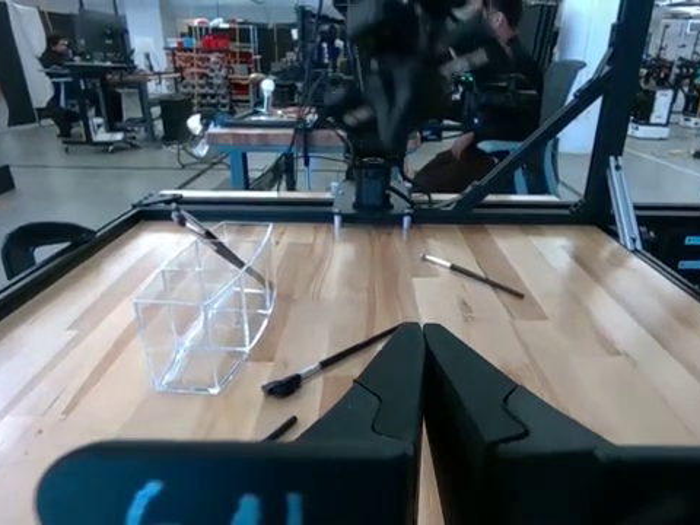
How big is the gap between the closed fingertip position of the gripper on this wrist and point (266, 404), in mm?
272

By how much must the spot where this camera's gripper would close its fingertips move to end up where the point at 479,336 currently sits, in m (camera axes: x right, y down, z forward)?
(0.102, 0.049, 0.325)

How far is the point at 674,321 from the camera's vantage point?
0.45m

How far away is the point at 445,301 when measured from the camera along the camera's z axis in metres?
0.50

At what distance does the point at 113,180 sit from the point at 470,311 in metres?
4.12

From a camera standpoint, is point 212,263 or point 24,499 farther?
point 212,263

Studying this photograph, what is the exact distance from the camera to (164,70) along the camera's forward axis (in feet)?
14.40

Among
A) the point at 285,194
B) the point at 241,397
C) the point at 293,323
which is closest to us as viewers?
the point at 241,397

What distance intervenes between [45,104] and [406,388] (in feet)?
17.46

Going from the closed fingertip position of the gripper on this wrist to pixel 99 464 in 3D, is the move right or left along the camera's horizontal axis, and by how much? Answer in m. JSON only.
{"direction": "left", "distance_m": 0.037}

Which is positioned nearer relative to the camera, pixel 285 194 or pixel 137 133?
pixel 285 194

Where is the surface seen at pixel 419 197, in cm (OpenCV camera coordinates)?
(11.9, -11.0, 80.1)

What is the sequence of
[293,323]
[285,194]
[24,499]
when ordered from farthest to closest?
[285,194]
[293,323]
[24,499]

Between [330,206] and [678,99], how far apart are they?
450.0 centimetres

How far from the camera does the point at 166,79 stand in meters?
4.44

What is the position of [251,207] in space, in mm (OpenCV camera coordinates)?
(-155, -87, 768)

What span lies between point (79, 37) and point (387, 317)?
15.848ft

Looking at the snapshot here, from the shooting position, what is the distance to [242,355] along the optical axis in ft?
1.35

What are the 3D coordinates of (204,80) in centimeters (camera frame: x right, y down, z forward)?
(-128.4, -161.5, 431.5)

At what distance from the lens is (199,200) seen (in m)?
0.81

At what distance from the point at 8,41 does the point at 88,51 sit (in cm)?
59.2

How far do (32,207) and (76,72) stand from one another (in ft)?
5.04

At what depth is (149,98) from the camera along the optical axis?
14.935 feet

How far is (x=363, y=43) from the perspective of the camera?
1.375 ft

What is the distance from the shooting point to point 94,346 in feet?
1.41

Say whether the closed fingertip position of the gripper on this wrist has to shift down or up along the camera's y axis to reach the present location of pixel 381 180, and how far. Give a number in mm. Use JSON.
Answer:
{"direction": "up", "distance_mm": 147}

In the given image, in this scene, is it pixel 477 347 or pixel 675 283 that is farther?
pixel 675 283
